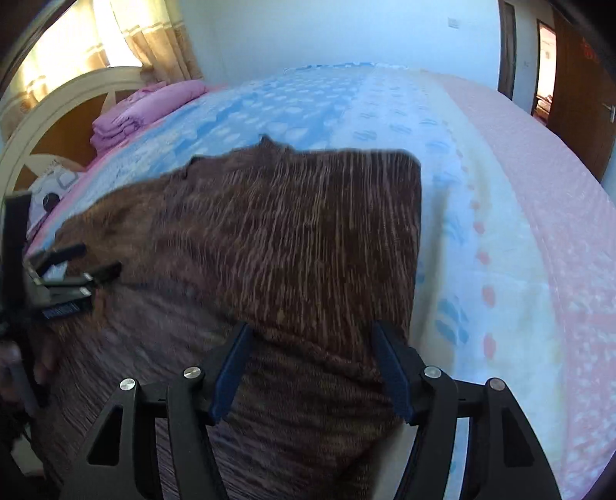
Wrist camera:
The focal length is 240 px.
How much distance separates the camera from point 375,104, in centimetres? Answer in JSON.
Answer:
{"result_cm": 32.3}
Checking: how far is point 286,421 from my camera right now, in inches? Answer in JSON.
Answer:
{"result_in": 3.6}
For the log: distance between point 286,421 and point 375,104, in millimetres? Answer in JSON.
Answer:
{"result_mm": 431}
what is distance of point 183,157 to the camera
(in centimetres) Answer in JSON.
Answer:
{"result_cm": 32.9}
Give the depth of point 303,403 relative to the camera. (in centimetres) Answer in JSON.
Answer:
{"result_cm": 9.4}
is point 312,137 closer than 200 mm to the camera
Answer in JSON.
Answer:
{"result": false}
